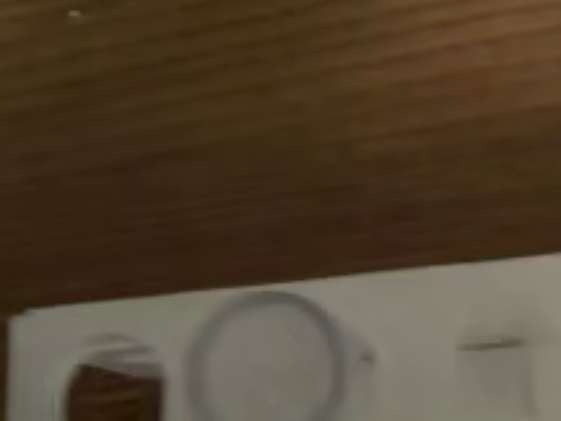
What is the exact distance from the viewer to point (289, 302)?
13.4 cm

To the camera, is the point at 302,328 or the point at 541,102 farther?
the point at 541,102

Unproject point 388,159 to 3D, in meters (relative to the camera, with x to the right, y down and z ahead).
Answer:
(0.030, -0.014, 0.231)

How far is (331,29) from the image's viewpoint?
244 mm

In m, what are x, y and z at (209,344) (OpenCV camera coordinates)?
(-0.010, 0.021, 0.135)

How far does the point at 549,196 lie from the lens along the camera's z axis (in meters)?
0.221

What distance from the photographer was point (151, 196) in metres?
0.238

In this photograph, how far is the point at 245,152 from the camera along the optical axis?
0.237m

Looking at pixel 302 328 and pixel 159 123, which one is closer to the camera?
pixel 302 328

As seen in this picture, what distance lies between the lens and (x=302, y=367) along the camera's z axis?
0.433 feet

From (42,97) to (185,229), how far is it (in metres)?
0.057

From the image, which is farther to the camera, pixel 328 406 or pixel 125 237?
pixel 125 237

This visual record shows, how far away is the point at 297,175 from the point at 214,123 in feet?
0.091

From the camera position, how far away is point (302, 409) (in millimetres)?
131

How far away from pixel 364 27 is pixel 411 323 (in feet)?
0.434

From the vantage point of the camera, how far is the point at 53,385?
0.142m

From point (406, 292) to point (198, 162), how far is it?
117mm

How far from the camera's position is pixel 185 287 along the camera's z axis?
0.230 m

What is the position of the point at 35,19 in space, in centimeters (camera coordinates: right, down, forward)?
(-6.7, -5.4, 25.8)

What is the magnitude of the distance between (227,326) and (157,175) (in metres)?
0.110

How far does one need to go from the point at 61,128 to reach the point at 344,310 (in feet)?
0.454
